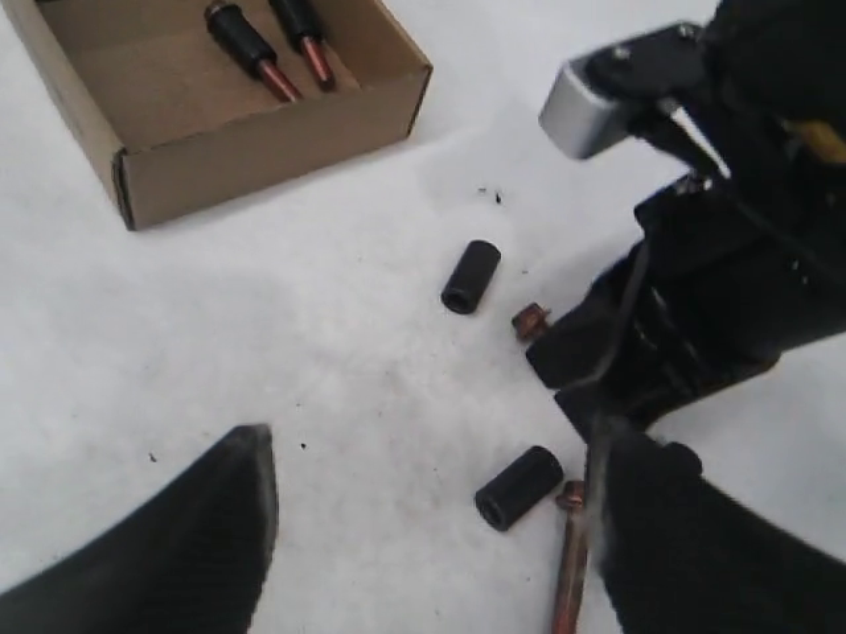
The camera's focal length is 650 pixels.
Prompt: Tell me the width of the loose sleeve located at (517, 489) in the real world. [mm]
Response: Approximately 17 millimeters.

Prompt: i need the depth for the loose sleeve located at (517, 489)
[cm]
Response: The camera is 24.5 centimeters from the loose sleeve located at (517, 489).

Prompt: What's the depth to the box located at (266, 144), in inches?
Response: 10.9 inches.

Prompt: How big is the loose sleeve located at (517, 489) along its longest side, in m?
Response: Estimated 0.036 meters.

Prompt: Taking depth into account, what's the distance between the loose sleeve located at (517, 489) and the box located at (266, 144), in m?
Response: 0.173 meters or so.

